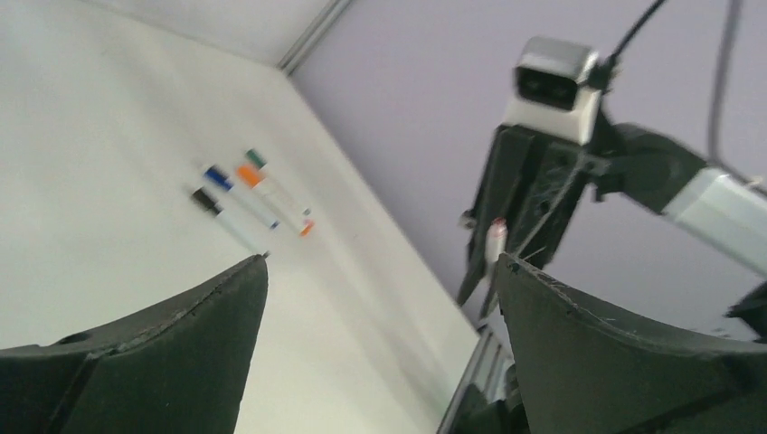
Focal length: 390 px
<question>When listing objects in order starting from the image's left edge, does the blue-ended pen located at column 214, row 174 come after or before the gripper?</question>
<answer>before</answer>
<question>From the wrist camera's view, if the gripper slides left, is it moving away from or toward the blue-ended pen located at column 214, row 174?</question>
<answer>toward</answer>
